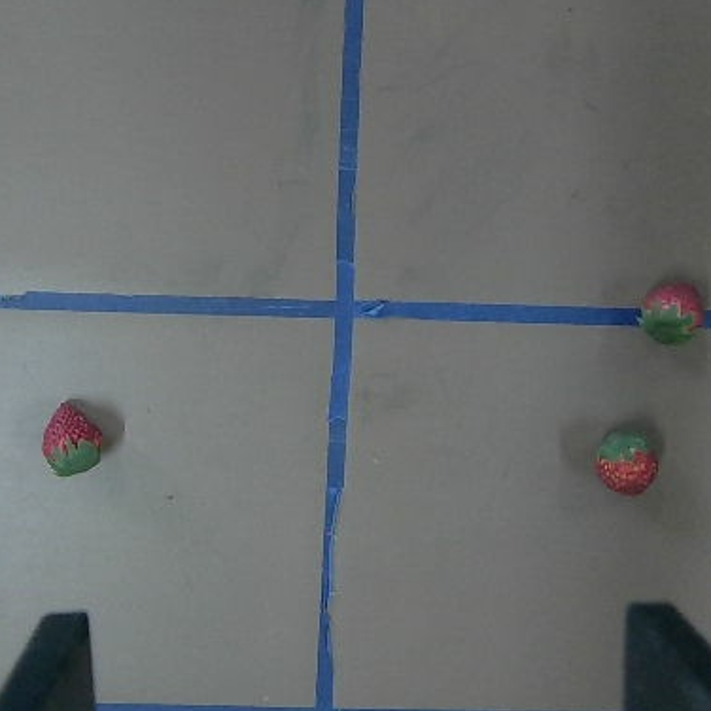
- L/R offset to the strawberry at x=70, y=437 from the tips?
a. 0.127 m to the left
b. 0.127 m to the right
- a. 0.127 m to the left
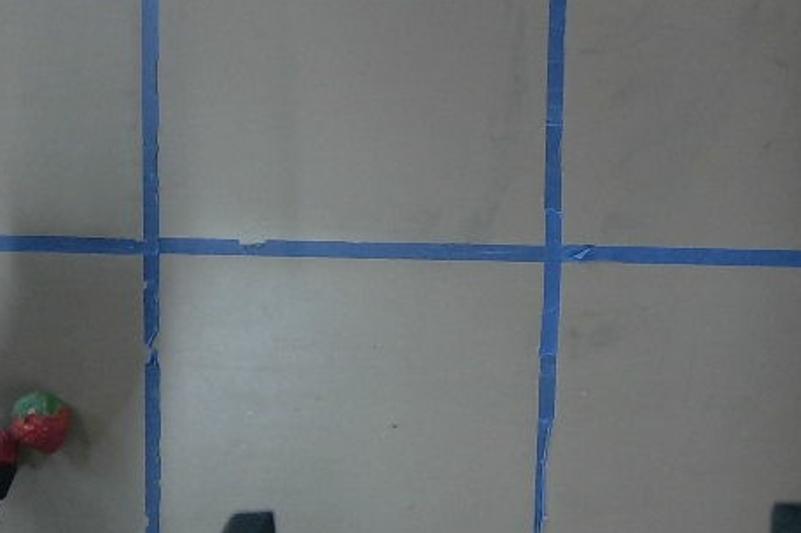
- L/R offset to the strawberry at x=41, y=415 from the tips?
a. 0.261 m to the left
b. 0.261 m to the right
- a. 0.261 m to the left
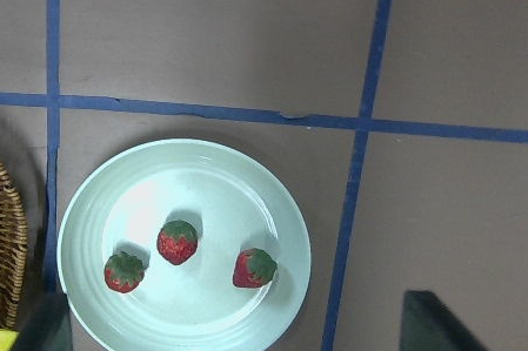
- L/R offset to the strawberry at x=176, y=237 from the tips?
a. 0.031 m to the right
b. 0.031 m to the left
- b. 0.031 m to the left
